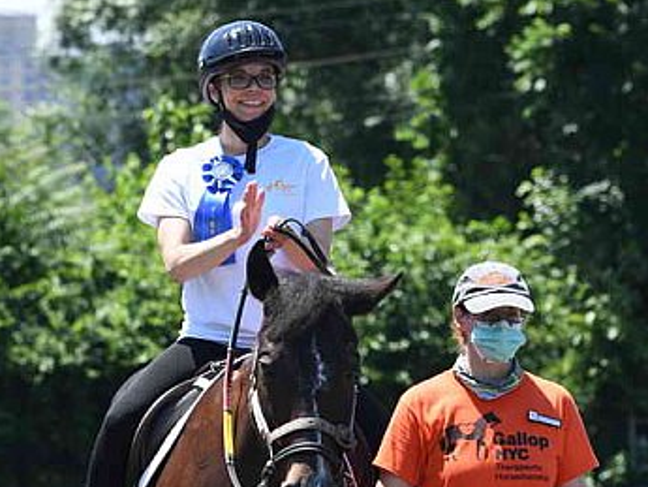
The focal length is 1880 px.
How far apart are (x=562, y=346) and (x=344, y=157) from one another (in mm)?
15360

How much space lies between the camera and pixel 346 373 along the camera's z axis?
5250mm

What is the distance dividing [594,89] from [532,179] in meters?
3.89

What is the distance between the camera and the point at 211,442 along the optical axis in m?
5.88

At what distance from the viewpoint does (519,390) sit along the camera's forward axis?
5383 millimetres

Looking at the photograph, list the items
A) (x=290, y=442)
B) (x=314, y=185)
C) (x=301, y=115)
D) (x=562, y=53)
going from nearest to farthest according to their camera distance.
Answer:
(x=290, y=442) → (x=314, y=185) → (x=562, y=53) → (x=301, y=115)

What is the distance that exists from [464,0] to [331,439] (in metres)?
16.8

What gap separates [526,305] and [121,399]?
199 cm

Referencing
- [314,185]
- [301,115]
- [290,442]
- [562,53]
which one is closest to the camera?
[290,442]

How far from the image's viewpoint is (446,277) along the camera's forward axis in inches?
798

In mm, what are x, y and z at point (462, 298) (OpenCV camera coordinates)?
(394, 154, 5327)

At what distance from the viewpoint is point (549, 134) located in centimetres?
2188

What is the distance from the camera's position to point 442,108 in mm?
23663

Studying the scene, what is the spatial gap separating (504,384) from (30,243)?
1680 centimetres

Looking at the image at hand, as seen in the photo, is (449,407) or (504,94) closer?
(449,407)

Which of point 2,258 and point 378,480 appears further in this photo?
point 2,258

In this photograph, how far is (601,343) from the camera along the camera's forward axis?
65.6 ft

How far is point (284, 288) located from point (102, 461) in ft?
5.05

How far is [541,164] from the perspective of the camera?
80.3 ft

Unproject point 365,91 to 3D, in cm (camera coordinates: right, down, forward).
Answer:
(79, -292, 3607)

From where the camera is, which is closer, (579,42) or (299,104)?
(579,42)

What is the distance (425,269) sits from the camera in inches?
796

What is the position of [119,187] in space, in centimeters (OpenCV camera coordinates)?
(-249, -69, 2290)
